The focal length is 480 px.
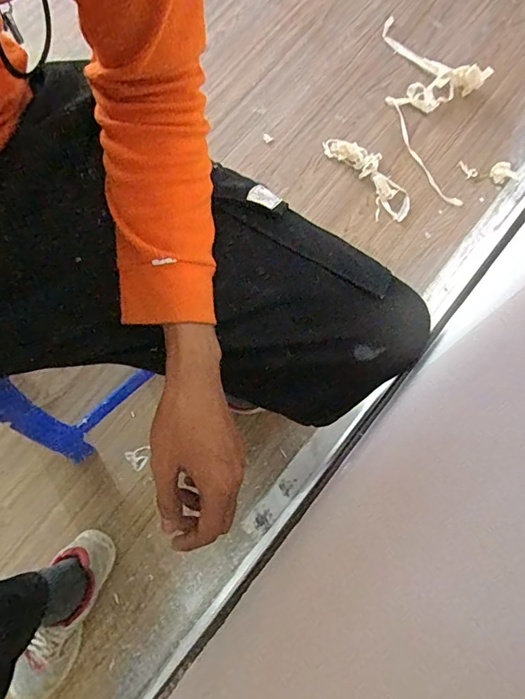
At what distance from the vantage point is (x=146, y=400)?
0.97 meters

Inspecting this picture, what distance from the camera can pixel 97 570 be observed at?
0.83 meters

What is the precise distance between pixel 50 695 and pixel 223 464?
753 millimetres

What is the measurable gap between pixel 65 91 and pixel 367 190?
760mm

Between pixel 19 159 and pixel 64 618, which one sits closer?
pixel 19 159

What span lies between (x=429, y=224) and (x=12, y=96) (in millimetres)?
866

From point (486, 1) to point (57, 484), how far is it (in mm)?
1497

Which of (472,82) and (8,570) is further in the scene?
(472,82)

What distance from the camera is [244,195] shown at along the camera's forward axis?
457 millimetres

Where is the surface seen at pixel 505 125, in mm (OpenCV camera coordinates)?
(557, -515, 1102)

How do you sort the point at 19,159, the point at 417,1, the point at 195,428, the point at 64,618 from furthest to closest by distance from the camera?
the point at 417,1 → the point at 64,618 → the point at 19,159 → the point at 195,428

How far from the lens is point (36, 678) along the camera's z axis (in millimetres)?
794

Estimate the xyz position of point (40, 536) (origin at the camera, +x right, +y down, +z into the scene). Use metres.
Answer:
(-0.422, 0.355, 0.912)

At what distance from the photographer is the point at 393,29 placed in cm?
119.7

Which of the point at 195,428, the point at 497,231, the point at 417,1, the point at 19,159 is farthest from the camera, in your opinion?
the point at 417,1

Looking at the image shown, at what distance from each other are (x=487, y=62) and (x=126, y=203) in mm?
1103

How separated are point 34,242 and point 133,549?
638 mm

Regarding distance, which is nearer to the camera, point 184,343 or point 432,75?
point 184,343

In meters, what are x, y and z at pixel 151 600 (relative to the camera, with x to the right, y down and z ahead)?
(-0.203, 0.459, 0.876)

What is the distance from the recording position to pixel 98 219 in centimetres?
47.9

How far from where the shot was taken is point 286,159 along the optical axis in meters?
1.14

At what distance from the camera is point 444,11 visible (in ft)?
3.99

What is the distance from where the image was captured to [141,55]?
0.36m
